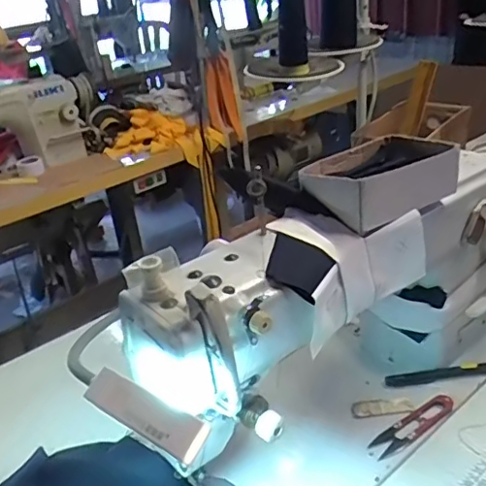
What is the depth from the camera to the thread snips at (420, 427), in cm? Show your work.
Opposite edges: (371, 448), (448, 395)
Actual span across the line of sight: about 9.1 cm
Span in pixels = sqrt((448 - 371)^2 + (448 - 395)^2) = 93 px
Focal length: about 550 px
Distance from the camera = focal length * actual span / span in pixels = 550 * 9.1 / 93 = 53.8 cm
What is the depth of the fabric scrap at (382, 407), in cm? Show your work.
Opposite edges: (350, 411), (413, 404)
Actual span across the line of sight: about 6.4 cm
Span in pixels = sqrt((413 - 350)^2 + (411 - 404)^2) = 63 px
Distance from the camera = focal length * actual span / span in pixels = 550 * 6.4 / 63 = 55.9 cm
